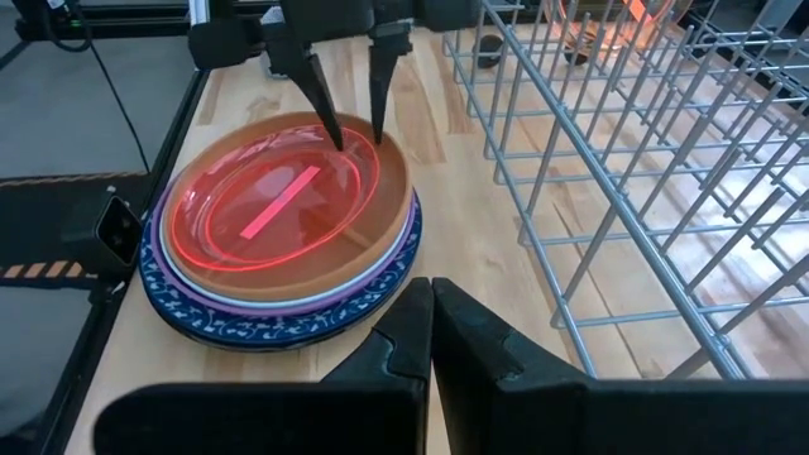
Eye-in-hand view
Which of the image's two halves, right or left, should you print if you want the translucent pink cup in the print?
1. left
2. right
1. left

From the point of view of a person staring straight into this camera, is the translucent pink cup toward their left or right?
1. left
2. right
2. right

